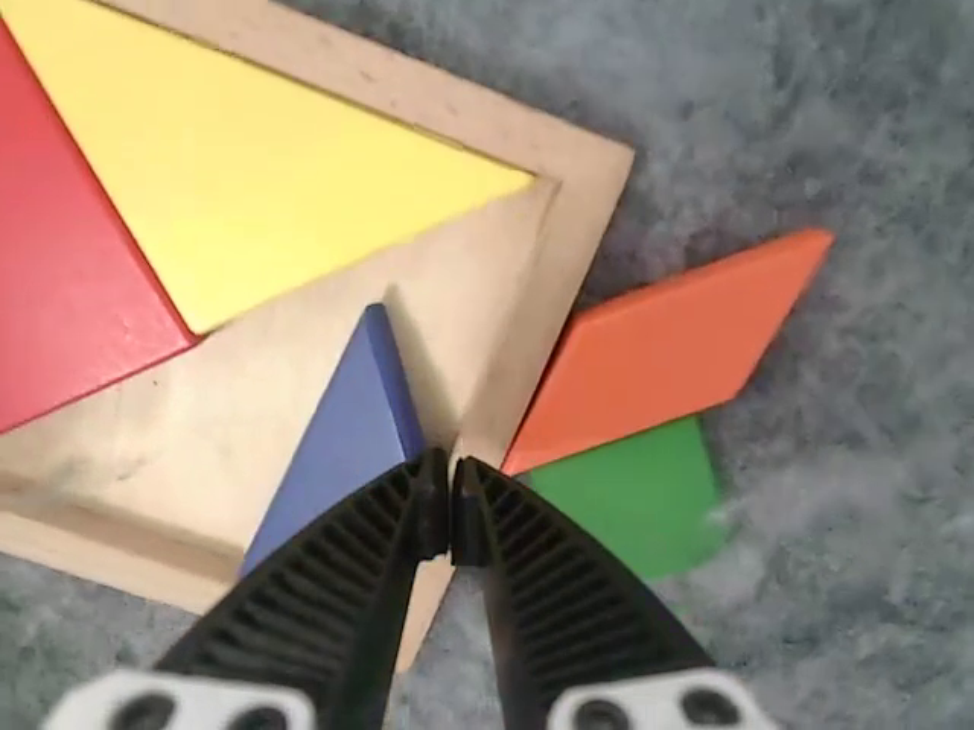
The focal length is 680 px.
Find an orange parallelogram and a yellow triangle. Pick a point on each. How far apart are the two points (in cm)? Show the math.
Orange parallelogram: at (667, 350), depth ~ 12.9 cm
Yellow triangle: at (251, 183), depth ~ 11.9 cm
Difference in the image plane ~ 8.0 cm
Depth difference = 12.9 - 11.9 = 1.0 cm
Distance = sqrt(difference in the image plane**2 + depth difference**2) = sqrt(8.0**2 + 1.0**2) = 8.1 cm
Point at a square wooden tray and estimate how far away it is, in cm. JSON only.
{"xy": [137, 490], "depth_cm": 14.8}
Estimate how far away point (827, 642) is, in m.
0.162
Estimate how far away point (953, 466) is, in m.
0.147
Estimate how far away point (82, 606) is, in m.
0.160
